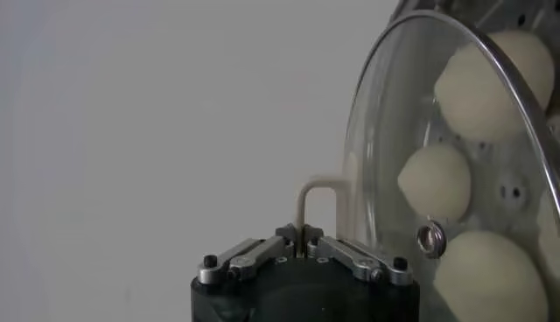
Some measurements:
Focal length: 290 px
depth reading for the surface at 99,51 - 0.512 metres
distance from camera to the surface at 48,48 - 0.510 metres
the surface at 146,234 camera range - 0.529 metres
the surface at 17,297 camera depth - 0.530 metres
